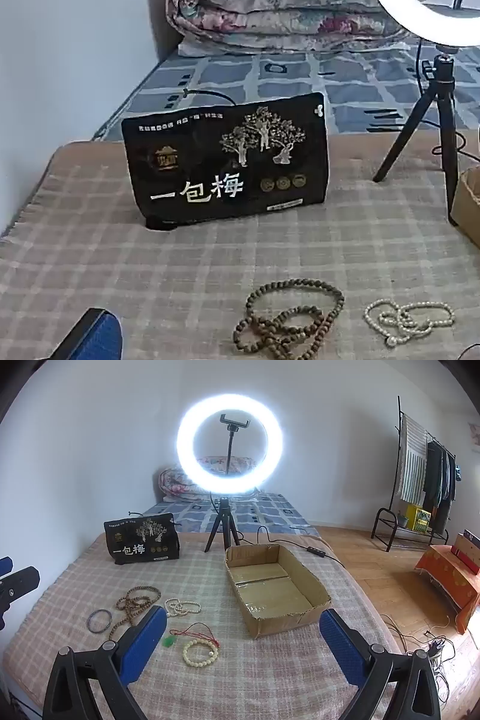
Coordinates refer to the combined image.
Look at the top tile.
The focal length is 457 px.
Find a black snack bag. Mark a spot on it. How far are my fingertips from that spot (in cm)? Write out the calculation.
Where the fingertips would meet: at (295, 307), depth ≈ 13.1 cm
Black snack bag: at (229, 170), depth ≈ 53.3 cm
Ahead = object depth - fingertip depth = 53.3 - 13.1 = 40.2 cm
Right of the fingertips ≈ -7.9 cm
Down from the fingertips ≈ -5.7 cm
Distance = √(ahead² + right² + down²) = √(40.2² + (-7.9)² + (-5.7)²) = 41.4 cm
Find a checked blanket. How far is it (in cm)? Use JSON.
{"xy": [163, 283], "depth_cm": 45.5}
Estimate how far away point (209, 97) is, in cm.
97.3
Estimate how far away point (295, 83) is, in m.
1.031
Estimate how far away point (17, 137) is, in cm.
56.7
